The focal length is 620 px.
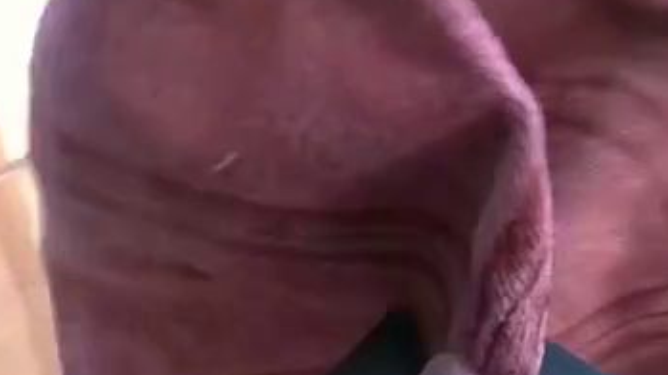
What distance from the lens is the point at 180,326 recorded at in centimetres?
11.7

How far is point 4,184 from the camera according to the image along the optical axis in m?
0.255

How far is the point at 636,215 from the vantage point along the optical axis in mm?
116

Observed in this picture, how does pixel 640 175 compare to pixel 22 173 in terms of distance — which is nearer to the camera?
pixel 640 175

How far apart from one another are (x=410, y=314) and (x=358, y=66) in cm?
4.1

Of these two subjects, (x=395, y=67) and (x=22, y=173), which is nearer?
(x=395, y=67)

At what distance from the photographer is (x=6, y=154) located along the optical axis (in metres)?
0.257

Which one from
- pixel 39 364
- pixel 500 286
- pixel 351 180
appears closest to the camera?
pixel 500 286

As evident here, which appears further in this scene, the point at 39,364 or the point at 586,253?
the point at 39,364

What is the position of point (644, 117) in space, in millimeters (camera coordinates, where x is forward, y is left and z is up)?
(116, -60, 14)

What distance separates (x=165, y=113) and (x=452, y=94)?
48 mm

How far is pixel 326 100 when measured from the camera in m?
0.101

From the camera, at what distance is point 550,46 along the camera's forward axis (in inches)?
4.72

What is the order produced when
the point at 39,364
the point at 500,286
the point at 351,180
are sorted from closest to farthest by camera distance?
the point at 500,286, the point at 351,180, the point at 39,364

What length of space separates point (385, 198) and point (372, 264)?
12 mm

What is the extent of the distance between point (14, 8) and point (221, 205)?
202mm

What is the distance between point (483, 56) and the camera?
3.55 inches

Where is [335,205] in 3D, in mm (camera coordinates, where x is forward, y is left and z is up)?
(106, -1, -3)

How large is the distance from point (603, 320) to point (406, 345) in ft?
0.167

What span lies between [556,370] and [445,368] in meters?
0.014

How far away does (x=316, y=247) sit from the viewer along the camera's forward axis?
10.9cm

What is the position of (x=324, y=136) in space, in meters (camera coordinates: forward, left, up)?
(0.102, 0.001, 0.008)

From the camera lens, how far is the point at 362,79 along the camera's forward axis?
0.098 metres
